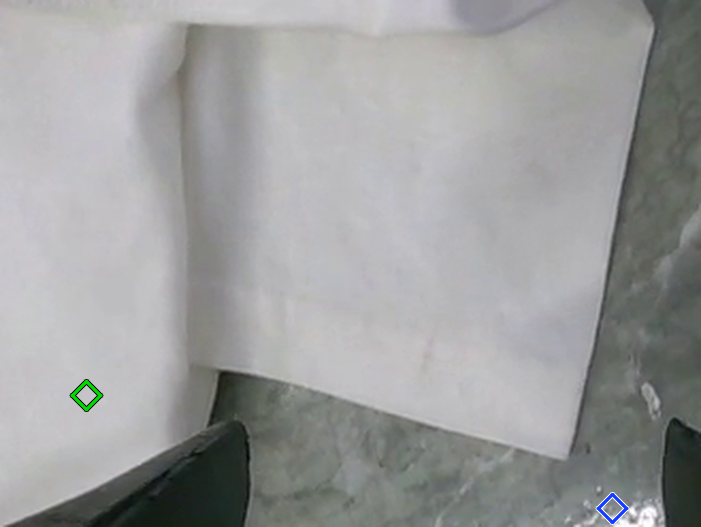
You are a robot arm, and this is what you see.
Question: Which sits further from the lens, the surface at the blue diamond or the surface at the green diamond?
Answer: the surface at the green diamond

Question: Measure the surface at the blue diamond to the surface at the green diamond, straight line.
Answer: approximately 14.6 centimeters

